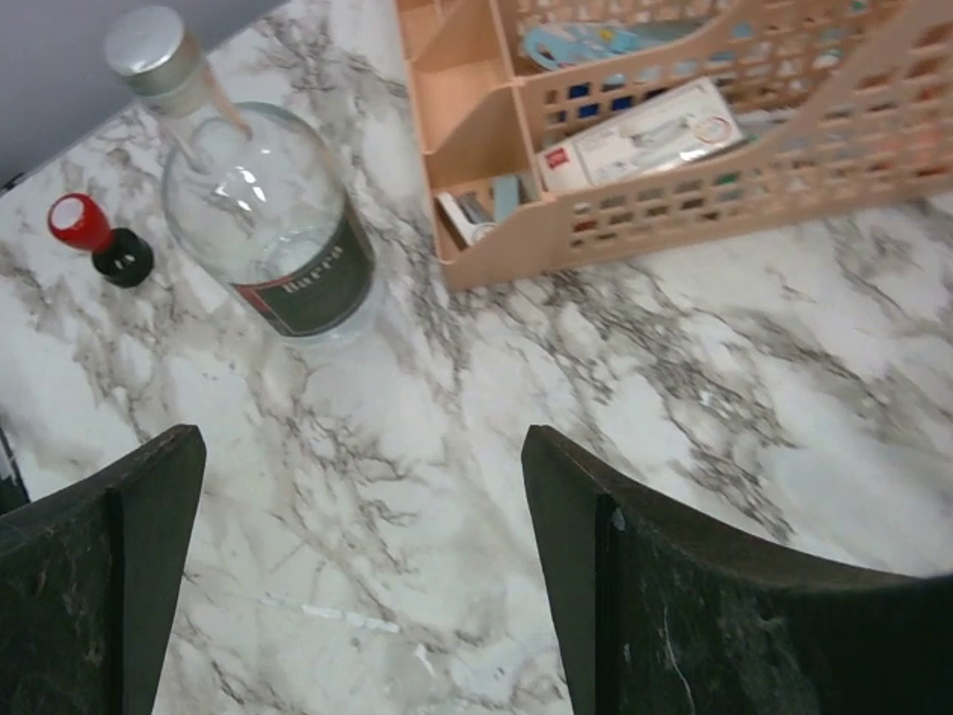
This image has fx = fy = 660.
The red-topped stopper is on the left or the right of the end effector?
a) left
b) right
Answer: a
The dark label is on the left or the right of the end effector?
a) left
b) right
Answer: a
Estimate how much forward motion is left before the fingertips draw even with the dark label.
a) 17.7 cm
b) 30.0 cm
c) 10.5 cm
Answer: a
From the fingertips, how far forward (along the gripper axis) is the red-topped stopper?
a) 16.7 cm
b) 26.3 cm
Answer: b
